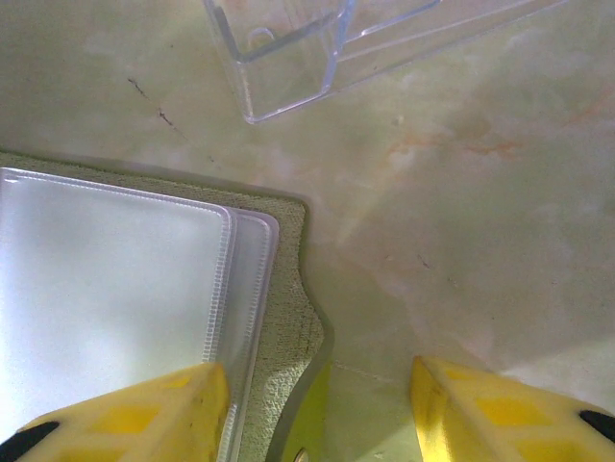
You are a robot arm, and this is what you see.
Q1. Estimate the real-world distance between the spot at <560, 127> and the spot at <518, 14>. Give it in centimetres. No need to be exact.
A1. approximately 3 centimetres

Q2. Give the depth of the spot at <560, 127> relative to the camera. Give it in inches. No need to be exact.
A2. approximately 4 inches

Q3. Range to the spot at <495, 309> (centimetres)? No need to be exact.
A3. approximately 9 centimetres

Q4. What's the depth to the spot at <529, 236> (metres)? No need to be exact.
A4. approximately 0.09 metres

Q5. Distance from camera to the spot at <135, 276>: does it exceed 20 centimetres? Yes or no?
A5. no

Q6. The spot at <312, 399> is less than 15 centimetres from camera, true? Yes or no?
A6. yes

